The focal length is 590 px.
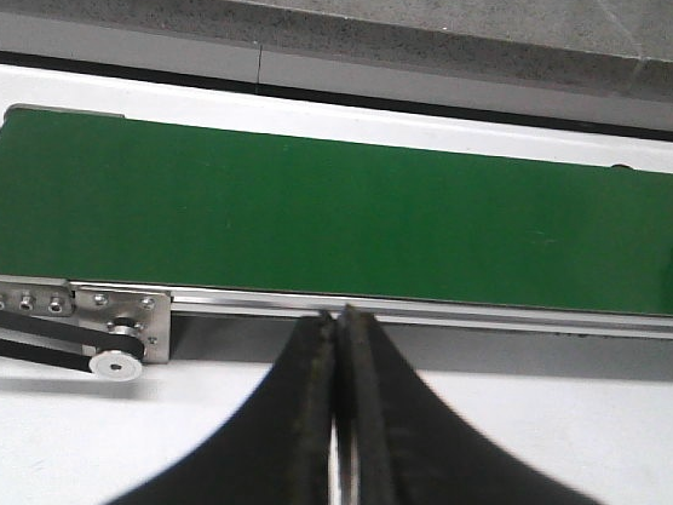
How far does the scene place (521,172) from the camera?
1.487ft

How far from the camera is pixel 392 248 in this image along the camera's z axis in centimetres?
37.6

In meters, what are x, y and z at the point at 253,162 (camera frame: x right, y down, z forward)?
(-0.058, -0.063, 0.411)

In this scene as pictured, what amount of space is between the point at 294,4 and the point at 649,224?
0.351 metres

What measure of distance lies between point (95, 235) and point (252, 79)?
0.992 feet

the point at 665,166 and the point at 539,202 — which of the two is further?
the point at 665,166

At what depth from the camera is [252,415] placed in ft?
0.264

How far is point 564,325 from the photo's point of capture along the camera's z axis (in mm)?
374

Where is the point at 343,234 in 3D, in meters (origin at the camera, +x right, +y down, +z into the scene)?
(0.004, -0.012, 0.378)

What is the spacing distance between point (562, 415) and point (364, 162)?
0.708 feet

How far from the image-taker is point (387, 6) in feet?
1.858

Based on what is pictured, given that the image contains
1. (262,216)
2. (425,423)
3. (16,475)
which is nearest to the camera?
(425,423)

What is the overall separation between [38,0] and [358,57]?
0.953ft

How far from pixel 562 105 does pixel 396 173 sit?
0.298 metres

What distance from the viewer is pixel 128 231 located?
34.9 centimetres

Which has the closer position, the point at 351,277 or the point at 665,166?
the point at 351,277

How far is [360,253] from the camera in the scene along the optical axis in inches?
14.48

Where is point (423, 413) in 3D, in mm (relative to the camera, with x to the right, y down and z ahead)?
(11, 21, 80)

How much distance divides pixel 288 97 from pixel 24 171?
0.974 ft

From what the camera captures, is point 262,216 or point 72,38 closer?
point 262,216

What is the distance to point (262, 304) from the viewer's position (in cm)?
33.9

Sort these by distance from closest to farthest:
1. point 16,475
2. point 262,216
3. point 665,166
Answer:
point 16,475 → point 262,216 → point 665,166

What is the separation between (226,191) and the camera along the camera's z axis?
386 mm
